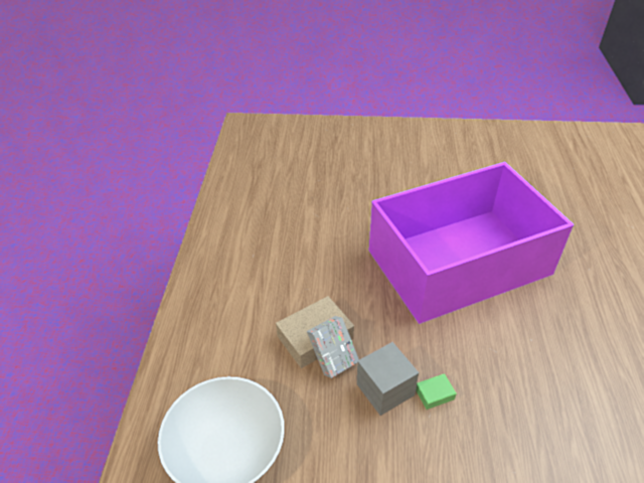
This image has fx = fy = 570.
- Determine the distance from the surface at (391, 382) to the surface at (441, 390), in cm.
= 8.7
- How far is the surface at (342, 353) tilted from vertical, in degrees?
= 40
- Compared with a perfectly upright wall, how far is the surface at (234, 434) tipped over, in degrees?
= 90
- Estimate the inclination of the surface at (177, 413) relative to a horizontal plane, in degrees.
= 66
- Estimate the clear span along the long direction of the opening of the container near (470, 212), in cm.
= 25.9
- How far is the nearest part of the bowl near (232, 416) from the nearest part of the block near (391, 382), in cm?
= 12.6
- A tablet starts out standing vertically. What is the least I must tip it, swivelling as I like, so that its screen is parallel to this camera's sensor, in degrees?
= 45
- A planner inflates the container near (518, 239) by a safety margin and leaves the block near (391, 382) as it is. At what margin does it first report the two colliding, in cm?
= 9.5
